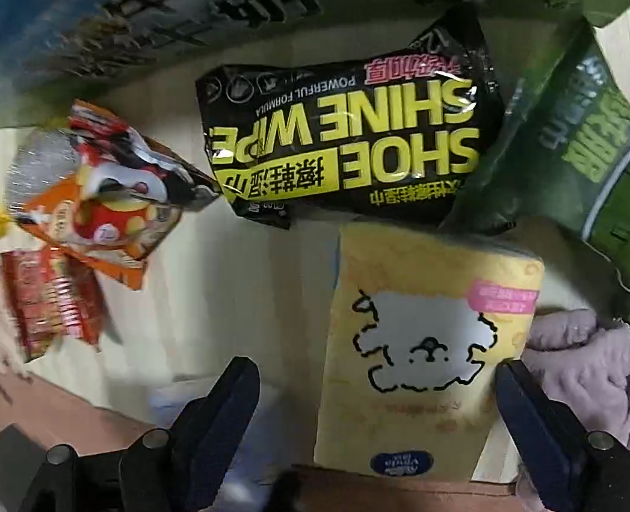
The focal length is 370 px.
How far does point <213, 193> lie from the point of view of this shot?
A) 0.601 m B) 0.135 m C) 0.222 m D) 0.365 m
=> B) 0.135 m
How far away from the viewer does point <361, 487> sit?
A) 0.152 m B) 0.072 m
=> A) 0.152 m
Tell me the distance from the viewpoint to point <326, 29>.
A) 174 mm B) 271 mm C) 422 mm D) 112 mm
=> D) 112 mm
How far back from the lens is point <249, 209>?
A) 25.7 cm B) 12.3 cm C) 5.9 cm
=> B) 12.3 cm
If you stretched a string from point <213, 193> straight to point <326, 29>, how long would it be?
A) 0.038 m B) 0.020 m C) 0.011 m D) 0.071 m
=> D) 0.071 m
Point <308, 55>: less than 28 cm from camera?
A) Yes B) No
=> A) Yes
